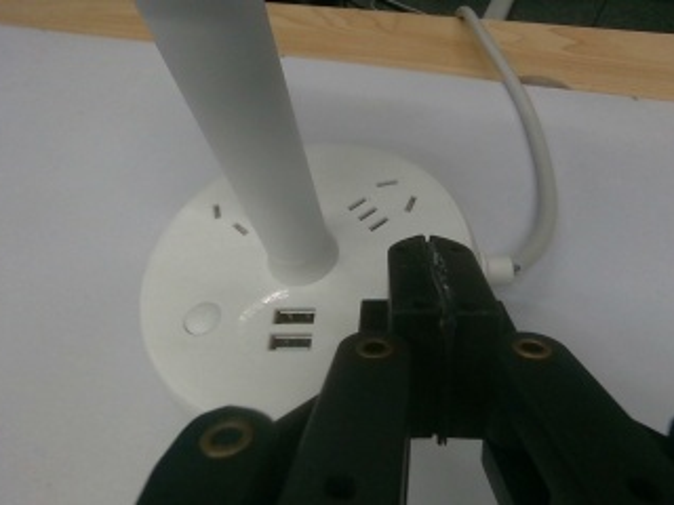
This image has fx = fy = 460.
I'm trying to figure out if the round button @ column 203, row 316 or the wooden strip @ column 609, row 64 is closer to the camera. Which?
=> the round button
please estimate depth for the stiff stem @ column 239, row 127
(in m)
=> 0.105 meters
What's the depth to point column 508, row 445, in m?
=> 0.068 meters
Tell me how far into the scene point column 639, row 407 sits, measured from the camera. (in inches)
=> 5.4 inches
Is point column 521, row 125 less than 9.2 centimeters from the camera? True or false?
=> false
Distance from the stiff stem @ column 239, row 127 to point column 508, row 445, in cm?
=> 8.4 centimeters
